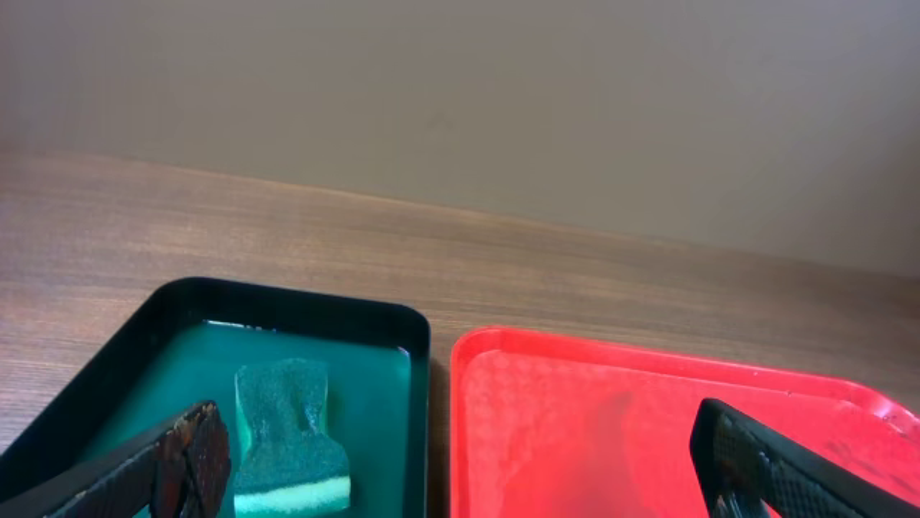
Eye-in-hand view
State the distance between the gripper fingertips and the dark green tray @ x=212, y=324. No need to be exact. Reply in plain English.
The gap from the gripper tips to the dark green tray @ x=212, y=324 is around 306 millimetres.

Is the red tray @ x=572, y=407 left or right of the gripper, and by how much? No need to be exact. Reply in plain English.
Seen from the wrist camera, the red tray @ x=572, y=407 is offset from the fingertips by 83 millimetres to the right.

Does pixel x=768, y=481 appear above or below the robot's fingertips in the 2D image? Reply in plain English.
In the 2D image, pixel x=768, y=481 is below the robot's fingertips.

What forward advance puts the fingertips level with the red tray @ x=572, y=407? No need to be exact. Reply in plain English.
Projected onto the approach axis, the distance from the fingertips to the red tray @ x=572, y=407 comes to 193 millimetres.

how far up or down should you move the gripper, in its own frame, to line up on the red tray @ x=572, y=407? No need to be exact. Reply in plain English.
For the arm to point straight at the red tray @ x=572, y=407, its up/down shift in gripper coordinates is 179 millimetres down.

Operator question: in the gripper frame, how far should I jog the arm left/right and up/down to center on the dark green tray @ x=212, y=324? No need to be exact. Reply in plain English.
To center the dark green tray @ x=212, y=324 on the tool axis, the gripper moves 183 millimetres to the left and 120 millimetres down.

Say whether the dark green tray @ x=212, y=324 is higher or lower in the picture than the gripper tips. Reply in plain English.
The dark green tray @ x=212, y=324 is higher in the picture.

